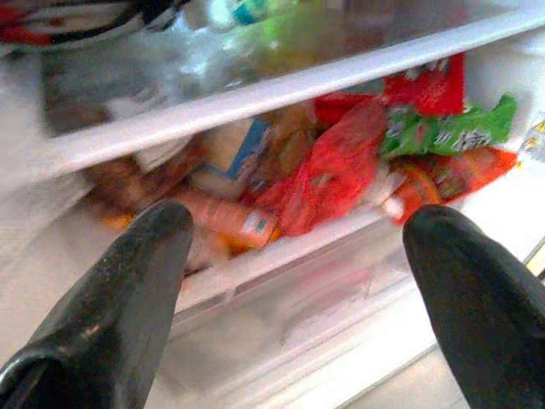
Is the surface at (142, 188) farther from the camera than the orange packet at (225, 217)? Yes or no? no
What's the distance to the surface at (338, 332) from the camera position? 0.645 m
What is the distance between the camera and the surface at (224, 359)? 0.564 m
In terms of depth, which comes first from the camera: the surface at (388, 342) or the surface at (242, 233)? the surface at (242, 233)
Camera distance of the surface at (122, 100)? 0.334 m
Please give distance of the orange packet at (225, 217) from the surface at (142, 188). 0.101 m
